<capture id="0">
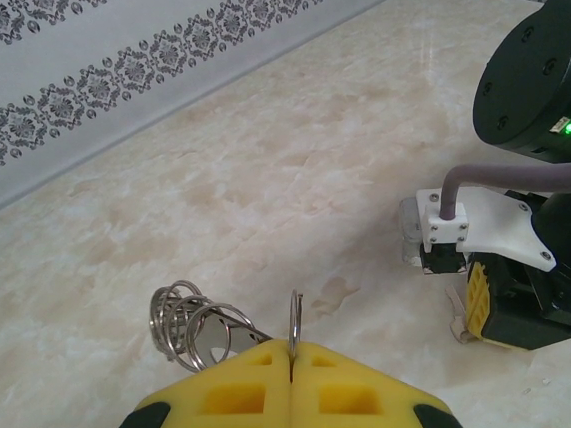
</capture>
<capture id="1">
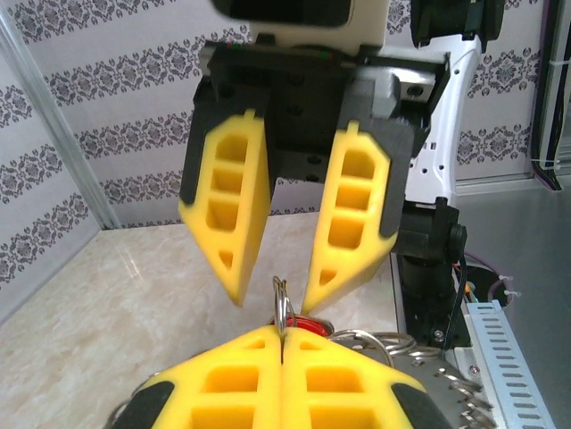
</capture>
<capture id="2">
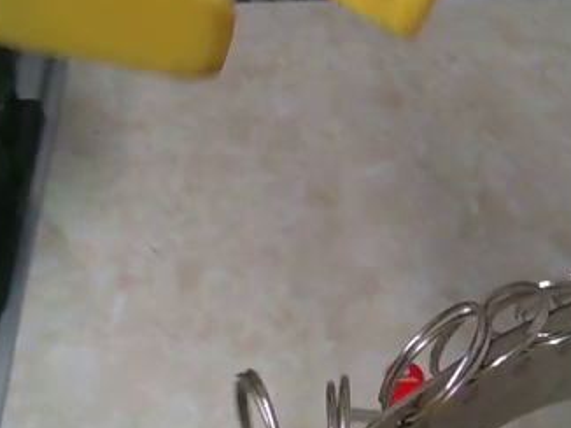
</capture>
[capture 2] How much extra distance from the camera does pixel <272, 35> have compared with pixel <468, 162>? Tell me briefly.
The extra depth of pixel <272, 35> over pixel <468, 162> is 11.6 cm.
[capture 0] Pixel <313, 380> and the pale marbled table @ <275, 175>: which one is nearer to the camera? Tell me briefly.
Between pixel <313, 380> and the pale marbled table @ <275, 175>, the lens is nearest to pixel <313, 380>.
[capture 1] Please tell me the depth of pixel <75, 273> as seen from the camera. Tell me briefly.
Pixel <75, 273> appears at a camera distance of 74.8 cm.
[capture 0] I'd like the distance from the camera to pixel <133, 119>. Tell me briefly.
From the lens, pixel <133, 119> is about 63.6 cm away.
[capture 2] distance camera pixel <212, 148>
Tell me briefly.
Looking through the camera, pixel <212, 148> is about 51.9 cm away.
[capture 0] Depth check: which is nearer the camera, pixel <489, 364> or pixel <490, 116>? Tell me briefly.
Of pixel <489, 364> and pixel <490, 116>, the shallower in depth is pixel <490, 116>.
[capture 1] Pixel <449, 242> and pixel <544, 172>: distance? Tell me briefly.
Going straight from pixel <449, 242> to pixel <544, 172> covers 40.4 cm.
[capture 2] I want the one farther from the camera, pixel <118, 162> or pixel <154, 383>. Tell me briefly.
Comparing pixel <118, 162> with pixel <154, 383>, the object at greater depth is pixel <118, 162>.
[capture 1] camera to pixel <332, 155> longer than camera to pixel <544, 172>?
No
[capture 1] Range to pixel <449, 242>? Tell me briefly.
Seen from the camera, pixel <449, 242> lies at a depth of 40.0 cm.
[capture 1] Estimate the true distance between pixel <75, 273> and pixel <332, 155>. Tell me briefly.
Straight-line distance, pixel <75, 273> to pixel <332, 155>: 79.1 cm.
